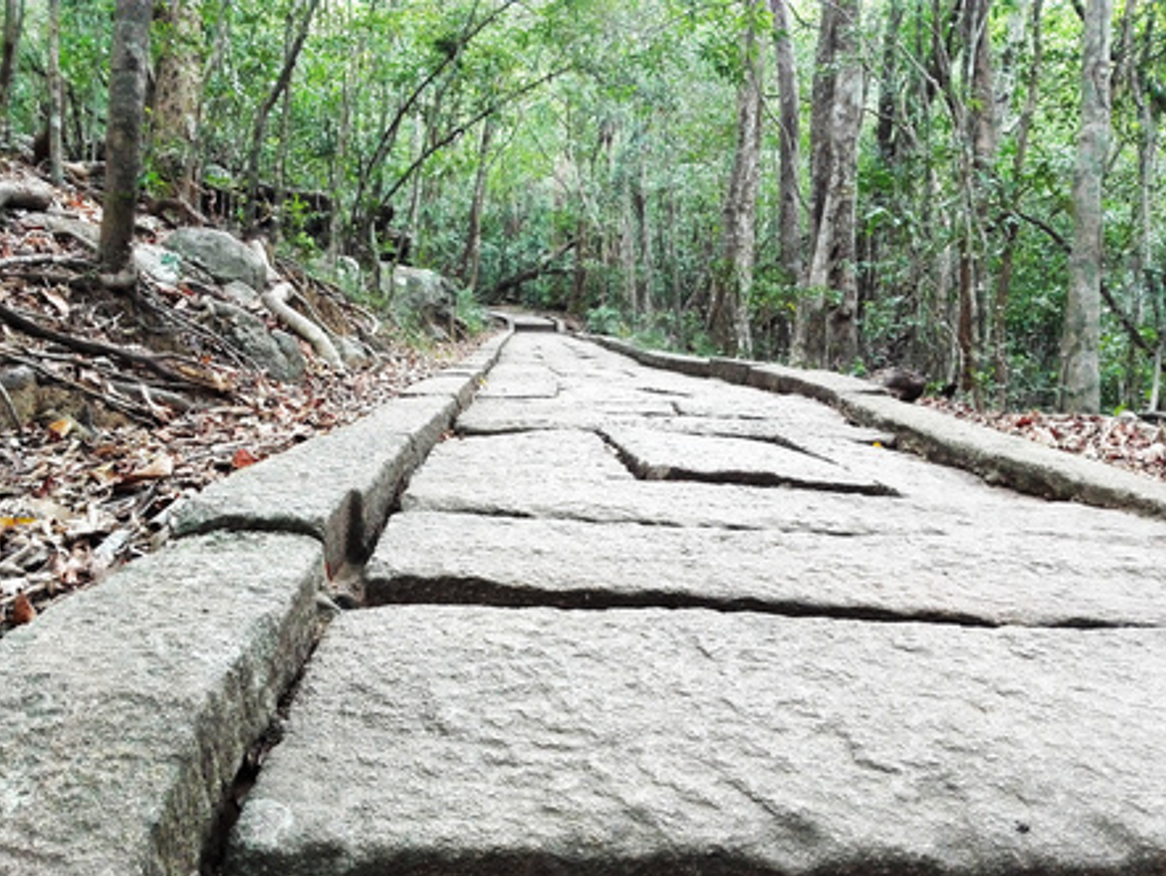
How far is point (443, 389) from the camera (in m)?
3.789
